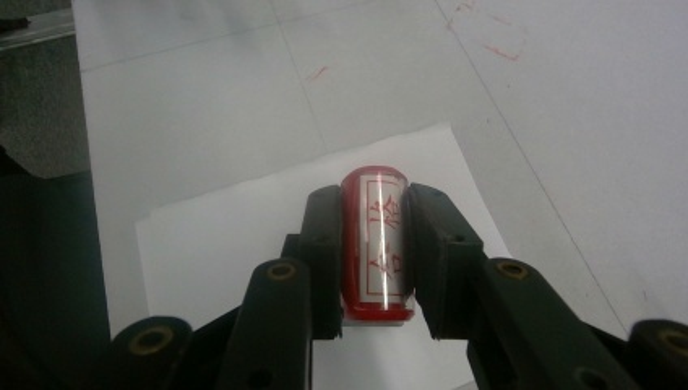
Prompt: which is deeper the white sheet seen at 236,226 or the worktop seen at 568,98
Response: The worktop.

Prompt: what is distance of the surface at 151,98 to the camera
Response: 0.176 meters.

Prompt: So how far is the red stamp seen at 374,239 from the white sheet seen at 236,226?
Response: 0.081 meters.

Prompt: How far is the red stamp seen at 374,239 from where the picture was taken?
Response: 0.094 meters.

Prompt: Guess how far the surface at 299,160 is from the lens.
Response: 0.167 meters.

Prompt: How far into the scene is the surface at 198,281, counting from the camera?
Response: 0.145 meters.

